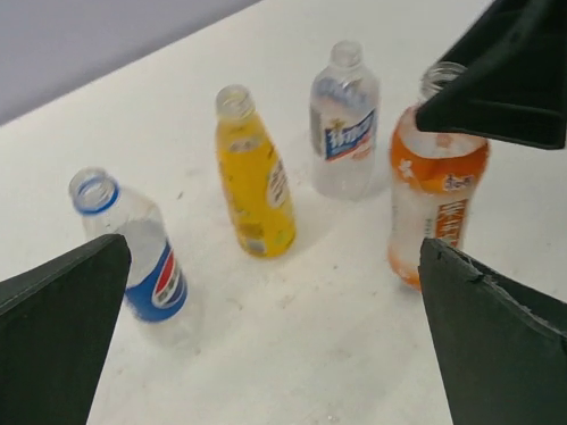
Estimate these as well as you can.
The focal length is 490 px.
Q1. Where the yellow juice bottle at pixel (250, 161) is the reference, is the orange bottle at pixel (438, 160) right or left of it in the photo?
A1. Right

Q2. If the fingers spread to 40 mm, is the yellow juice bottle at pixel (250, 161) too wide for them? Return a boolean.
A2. True

